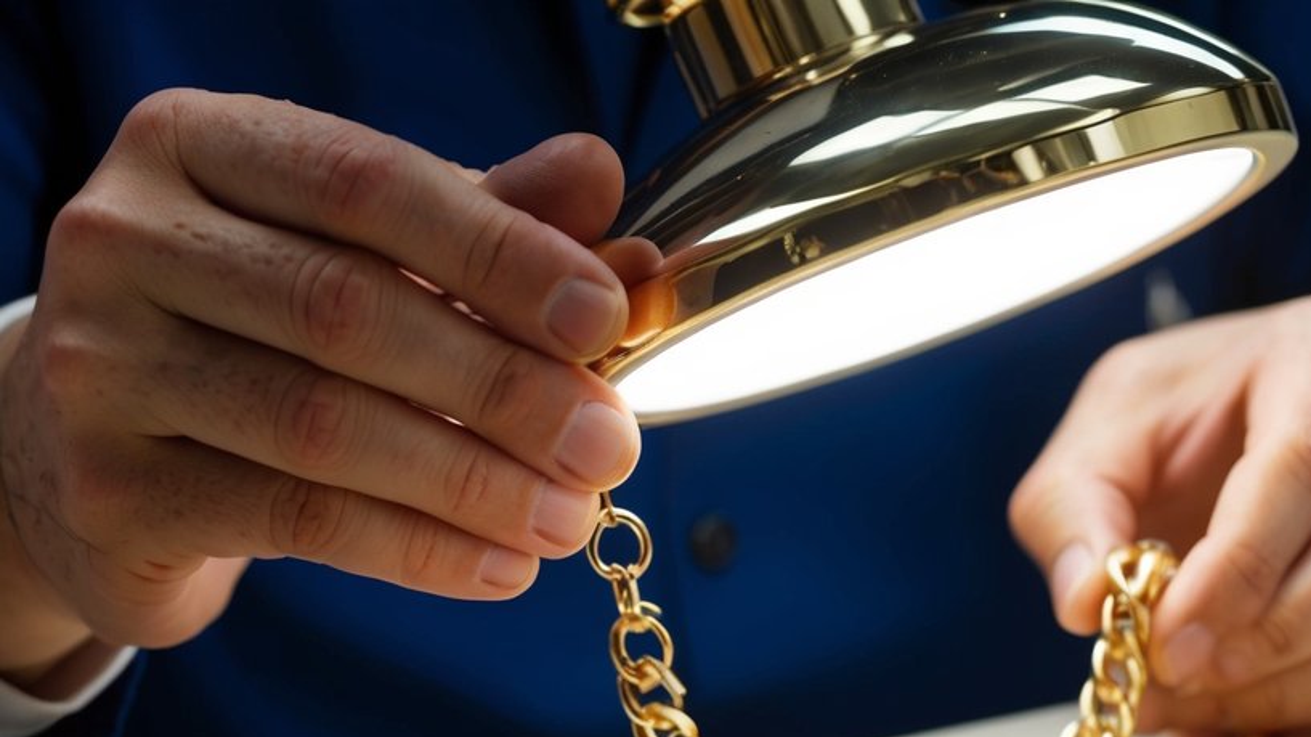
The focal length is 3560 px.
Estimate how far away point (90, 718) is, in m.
0.834
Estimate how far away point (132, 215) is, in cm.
66.2
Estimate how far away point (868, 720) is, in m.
1.035
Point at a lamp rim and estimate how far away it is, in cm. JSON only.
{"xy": [937, 204], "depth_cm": 61.4}
